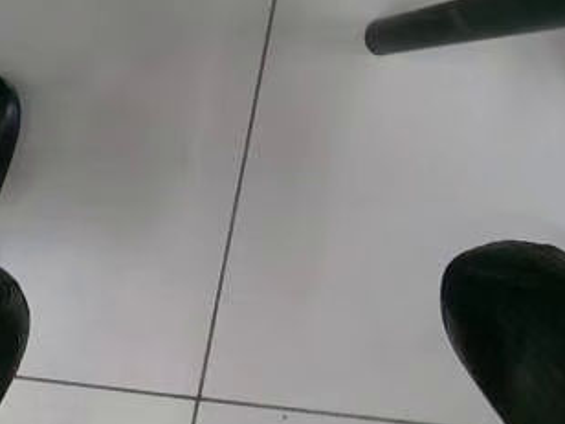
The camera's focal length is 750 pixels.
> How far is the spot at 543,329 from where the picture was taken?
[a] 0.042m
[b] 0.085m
b
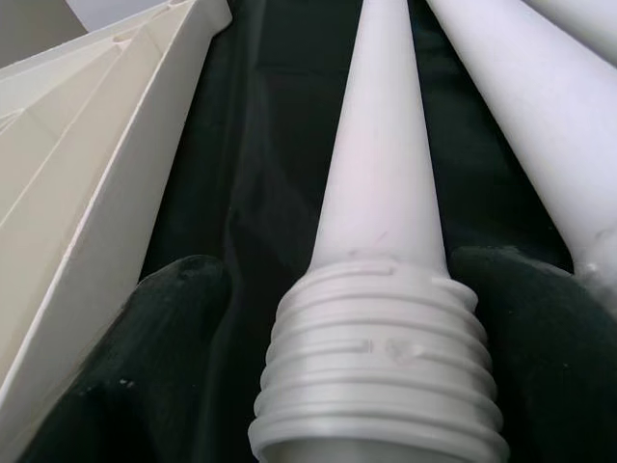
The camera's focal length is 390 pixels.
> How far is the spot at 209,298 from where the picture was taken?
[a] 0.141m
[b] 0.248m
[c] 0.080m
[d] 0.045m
c
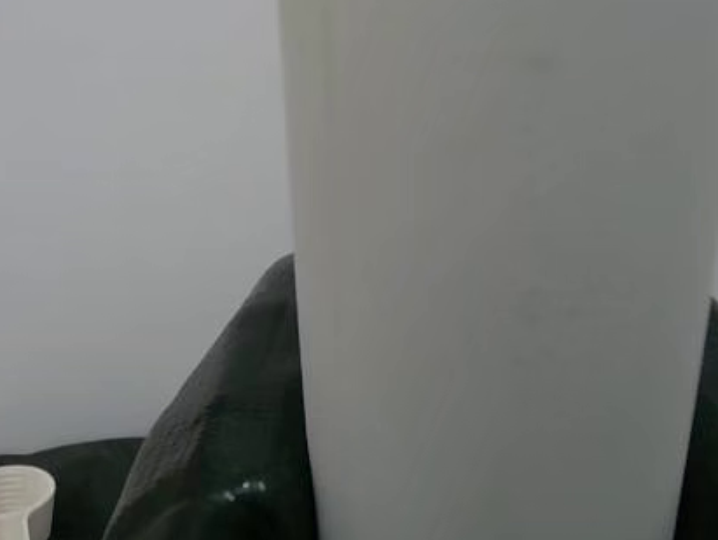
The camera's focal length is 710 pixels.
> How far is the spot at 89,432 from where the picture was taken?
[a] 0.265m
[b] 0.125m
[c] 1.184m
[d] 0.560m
d
